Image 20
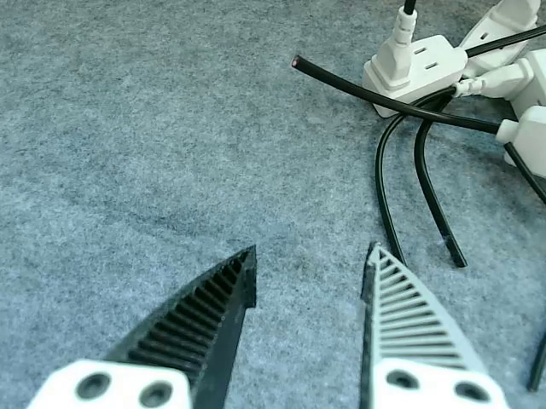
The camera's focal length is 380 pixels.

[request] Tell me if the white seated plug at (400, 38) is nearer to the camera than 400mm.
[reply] Yes
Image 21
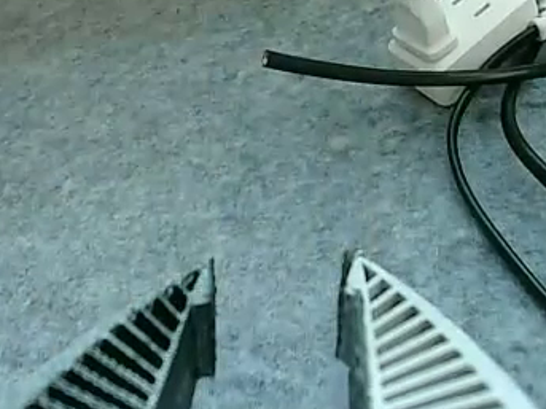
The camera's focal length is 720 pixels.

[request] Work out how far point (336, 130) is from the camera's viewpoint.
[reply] Approx. 268mm
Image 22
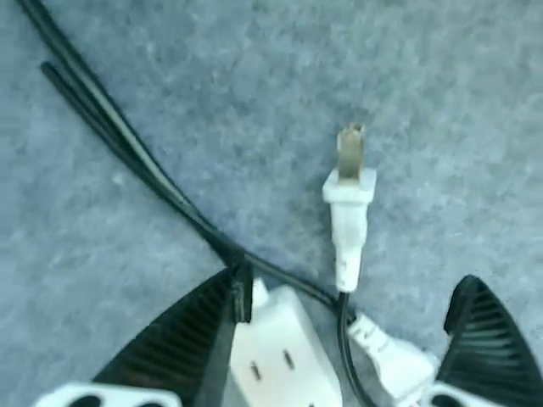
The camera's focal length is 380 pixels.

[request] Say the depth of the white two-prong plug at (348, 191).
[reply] Approx. 126mm
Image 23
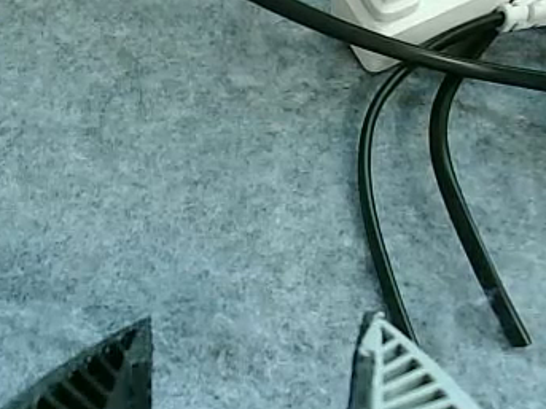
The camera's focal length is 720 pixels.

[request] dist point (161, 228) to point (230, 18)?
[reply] Approx. 84mm
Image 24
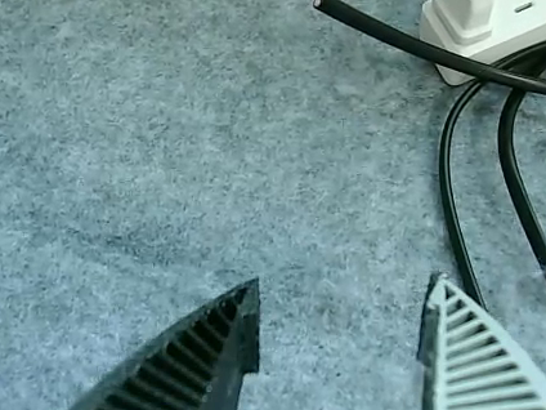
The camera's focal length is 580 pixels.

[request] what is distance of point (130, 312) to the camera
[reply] Approx. 186mm
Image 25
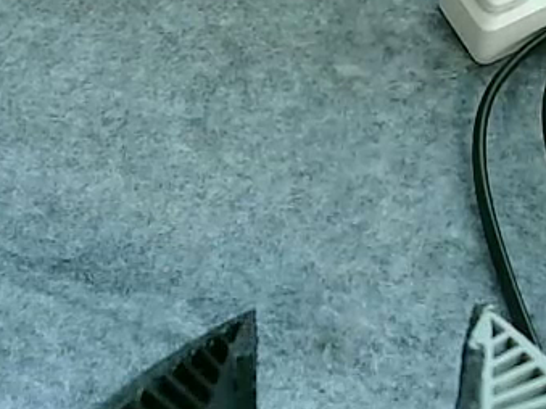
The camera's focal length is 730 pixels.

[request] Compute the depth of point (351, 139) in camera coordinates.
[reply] Approx. 218mm
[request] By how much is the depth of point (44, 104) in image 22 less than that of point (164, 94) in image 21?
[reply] 191mm
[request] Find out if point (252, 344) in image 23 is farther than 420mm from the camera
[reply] No
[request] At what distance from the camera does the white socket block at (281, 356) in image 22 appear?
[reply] Approx. 135mm
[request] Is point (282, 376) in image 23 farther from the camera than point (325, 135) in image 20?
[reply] No
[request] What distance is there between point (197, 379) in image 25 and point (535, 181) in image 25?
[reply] Approx. 134mm
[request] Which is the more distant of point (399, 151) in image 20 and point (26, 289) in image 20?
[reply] Point (399, 151) in image 20
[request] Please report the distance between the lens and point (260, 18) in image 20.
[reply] Approx. 273mm
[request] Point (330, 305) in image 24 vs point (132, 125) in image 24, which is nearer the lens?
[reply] Point (330, 305) in image 24
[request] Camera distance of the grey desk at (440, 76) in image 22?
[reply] Approx. 129mm
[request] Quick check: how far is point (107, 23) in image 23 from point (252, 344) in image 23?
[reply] Approx. 123mm
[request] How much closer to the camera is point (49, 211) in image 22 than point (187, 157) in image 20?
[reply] 77mm
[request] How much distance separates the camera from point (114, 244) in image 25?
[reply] Approx. 201mm
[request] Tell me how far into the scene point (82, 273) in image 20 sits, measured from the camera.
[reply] Approx. 183mm
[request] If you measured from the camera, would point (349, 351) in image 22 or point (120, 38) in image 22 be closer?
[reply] Point (120, 38) in image 22
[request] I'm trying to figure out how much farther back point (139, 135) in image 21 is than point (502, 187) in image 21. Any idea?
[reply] Approx. 78mm
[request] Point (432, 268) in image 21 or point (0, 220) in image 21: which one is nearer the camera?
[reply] Point (432, 268) in image 21
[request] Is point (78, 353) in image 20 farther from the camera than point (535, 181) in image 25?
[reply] No
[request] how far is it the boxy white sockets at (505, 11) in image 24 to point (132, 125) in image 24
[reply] Approx. 143mm
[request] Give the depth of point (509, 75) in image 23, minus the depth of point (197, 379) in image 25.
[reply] 107mm
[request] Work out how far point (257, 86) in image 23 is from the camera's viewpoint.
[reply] Approx. 233mm
